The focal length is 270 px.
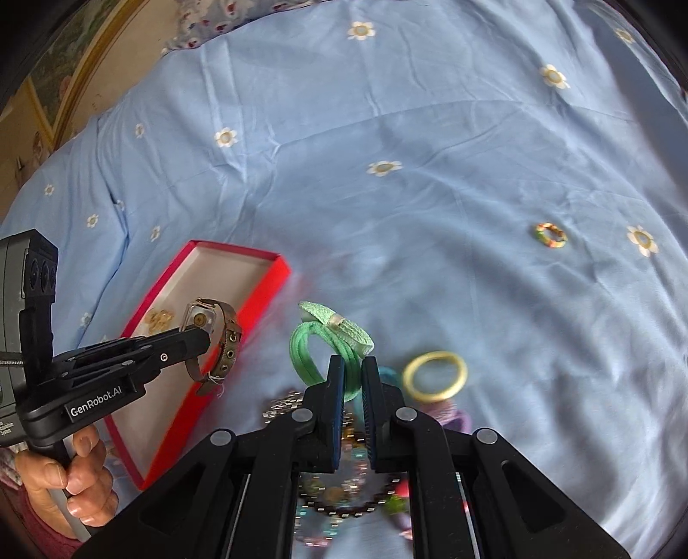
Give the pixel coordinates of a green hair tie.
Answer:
[318,344]

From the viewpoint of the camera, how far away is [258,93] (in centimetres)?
36.8

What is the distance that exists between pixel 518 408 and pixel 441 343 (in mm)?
69

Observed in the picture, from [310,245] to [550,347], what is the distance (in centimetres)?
24.1

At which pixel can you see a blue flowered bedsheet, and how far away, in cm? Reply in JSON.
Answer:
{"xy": [430, 151], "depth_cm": 30.1}

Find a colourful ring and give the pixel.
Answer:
[551,235]

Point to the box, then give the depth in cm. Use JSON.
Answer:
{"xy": [262, 301], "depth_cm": 24.6}

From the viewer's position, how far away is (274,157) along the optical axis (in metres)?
0.41

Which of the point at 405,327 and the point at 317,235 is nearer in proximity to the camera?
the point at 405,327

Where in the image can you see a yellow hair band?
(435, 375)

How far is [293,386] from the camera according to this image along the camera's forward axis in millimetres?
190

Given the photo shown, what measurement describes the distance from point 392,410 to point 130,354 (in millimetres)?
142

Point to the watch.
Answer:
(215, 340)

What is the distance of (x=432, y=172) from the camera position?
0.28m

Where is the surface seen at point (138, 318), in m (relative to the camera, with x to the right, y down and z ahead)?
(-0.307, 0.035, 0.294)

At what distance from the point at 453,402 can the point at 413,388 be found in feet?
0.09

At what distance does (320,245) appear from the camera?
26.9 cm

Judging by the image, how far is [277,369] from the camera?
8.05 inches

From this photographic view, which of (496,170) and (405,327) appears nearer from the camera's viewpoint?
(405,327)

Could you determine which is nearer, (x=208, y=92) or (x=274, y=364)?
(x=274, y=364)

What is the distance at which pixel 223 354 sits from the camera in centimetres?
13.8

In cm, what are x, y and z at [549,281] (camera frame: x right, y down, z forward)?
(14.2, -1.0, 14.8)

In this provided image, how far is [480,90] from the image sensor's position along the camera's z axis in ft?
0.88
